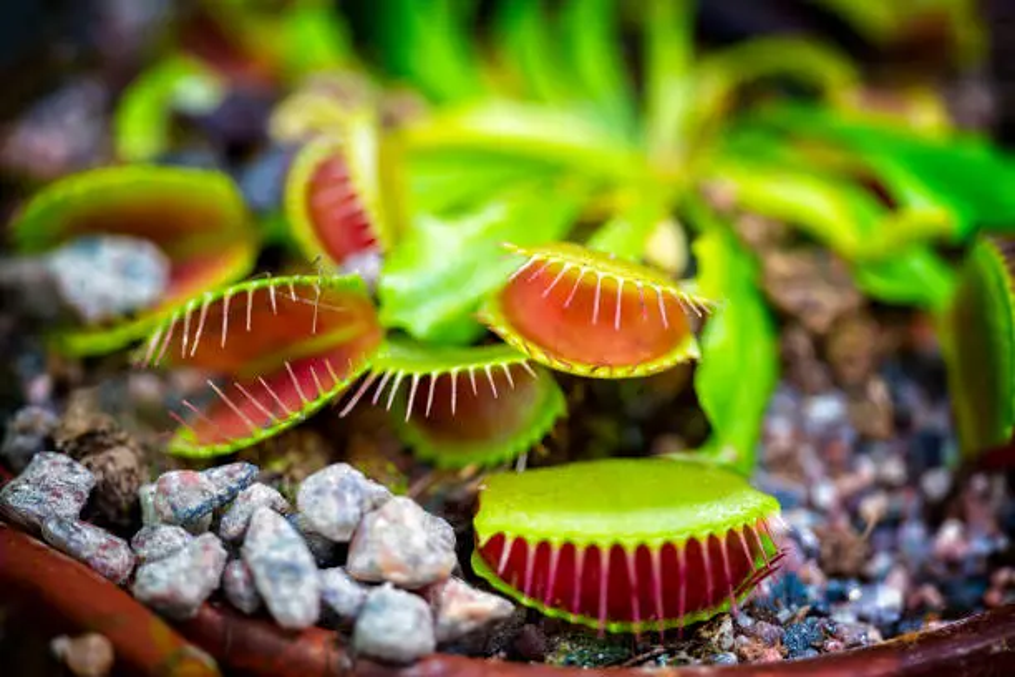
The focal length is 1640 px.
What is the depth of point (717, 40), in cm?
17.6
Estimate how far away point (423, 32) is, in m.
0.169
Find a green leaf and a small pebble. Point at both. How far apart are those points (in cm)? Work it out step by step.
Green leaf: at (733, 349), depth ≈ 12.8 cm
Small pebble: at (108, 276), depth ≈ 13.8 cm
Offset in the image plane ≈ 5.2 cm
Depth offset = 13.8 - 12.8 = 1.0 cm
Distance = sqrt(offset in the image plane^2 + depth offset^2) = sqrt(5.2^2 + 1.0^2) = 5.3 cm
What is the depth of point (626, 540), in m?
0.108
